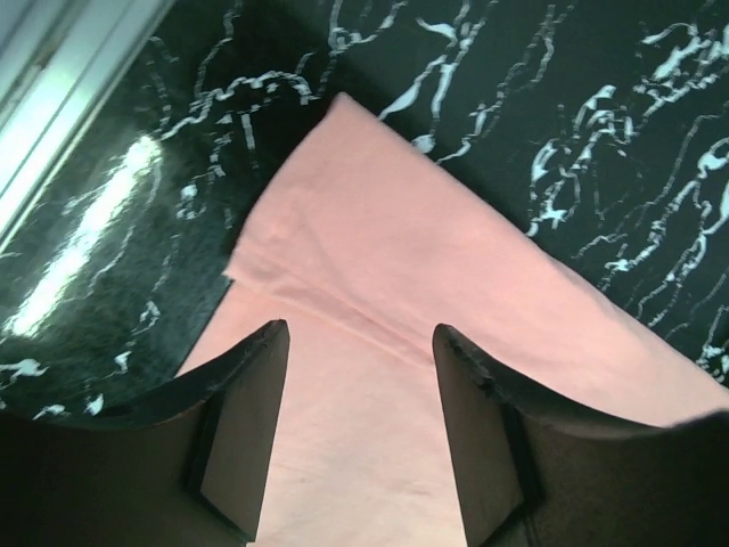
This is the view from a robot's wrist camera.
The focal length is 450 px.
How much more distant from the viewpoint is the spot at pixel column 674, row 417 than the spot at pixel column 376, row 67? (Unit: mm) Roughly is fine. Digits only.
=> 183
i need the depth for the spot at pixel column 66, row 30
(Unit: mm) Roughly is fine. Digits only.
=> 196
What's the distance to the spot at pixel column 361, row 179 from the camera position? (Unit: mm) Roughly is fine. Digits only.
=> 253
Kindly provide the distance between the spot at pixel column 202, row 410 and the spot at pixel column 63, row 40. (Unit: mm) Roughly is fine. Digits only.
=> 206
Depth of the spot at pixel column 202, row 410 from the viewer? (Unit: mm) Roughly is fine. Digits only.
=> 78
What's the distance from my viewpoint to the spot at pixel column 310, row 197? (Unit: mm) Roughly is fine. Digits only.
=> 248
